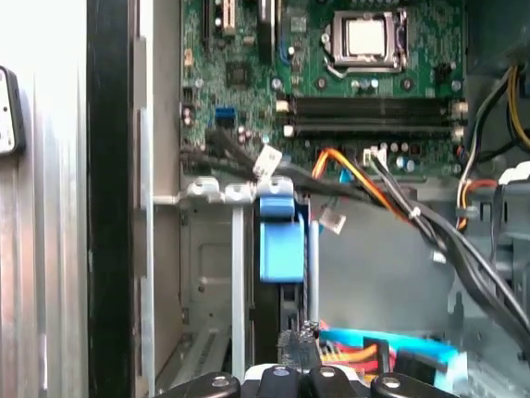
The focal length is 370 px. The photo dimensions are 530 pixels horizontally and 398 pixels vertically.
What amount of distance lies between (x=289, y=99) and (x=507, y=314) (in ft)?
0.706

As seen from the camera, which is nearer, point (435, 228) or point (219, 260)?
point (435, 228)

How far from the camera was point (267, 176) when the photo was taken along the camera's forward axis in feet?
0.823

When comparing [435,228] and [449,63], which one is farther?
[449,63]

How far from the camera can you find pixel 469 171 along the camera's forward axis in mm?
305

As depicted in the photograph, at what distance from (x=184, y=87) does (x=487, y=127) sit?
270 millimetres

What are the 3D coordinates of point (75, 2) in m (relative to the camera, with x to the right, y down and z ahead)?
(-0.172, -0.178, 0.334)

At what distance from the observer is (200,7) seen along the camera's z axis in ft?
1.043

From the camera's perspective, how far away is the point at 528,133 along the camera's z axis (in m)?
0.323

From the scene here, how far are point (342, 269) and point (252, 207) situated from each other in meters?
0.183

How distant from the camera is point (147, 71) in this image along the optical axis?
167 millimetres

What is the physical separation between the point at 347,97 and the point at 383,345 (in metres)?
0.204

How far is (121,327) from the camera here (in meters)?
0.159

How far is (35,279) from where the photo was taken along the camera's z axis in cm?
33.4

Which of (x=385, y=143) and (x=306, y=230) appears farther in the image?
(x=385, y=143)

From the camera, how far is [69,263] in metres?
0.333

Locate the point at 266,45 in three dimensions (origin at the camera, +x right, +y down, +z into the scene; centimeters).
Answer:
(0.1, -10.8, 25.8)
